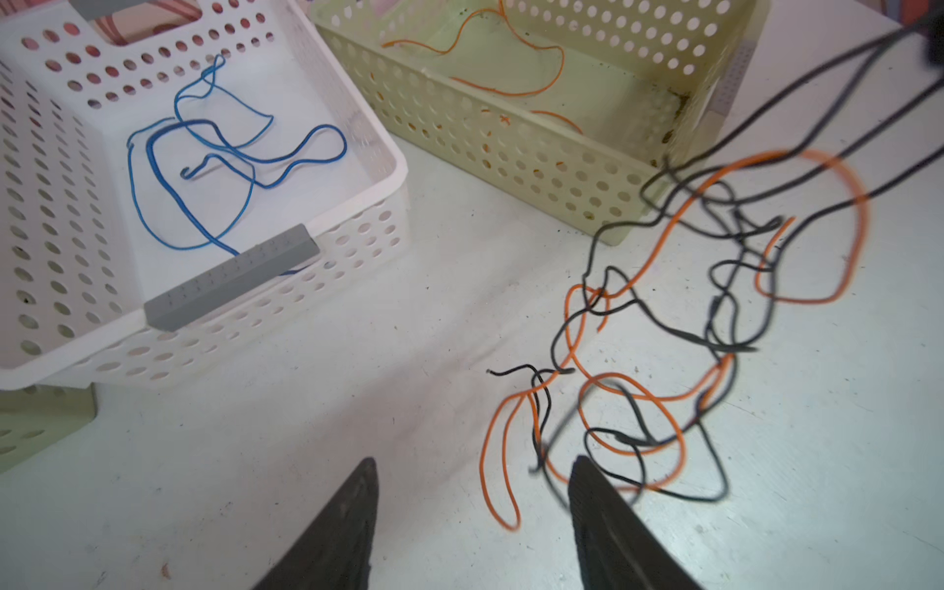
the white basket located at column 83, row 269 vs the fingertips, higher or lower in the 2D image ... higher
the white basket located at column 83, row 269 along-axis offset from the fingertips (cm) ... 13.8
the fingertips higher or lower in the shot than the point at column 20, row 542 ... higher
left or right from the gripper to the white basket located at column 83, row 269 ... left
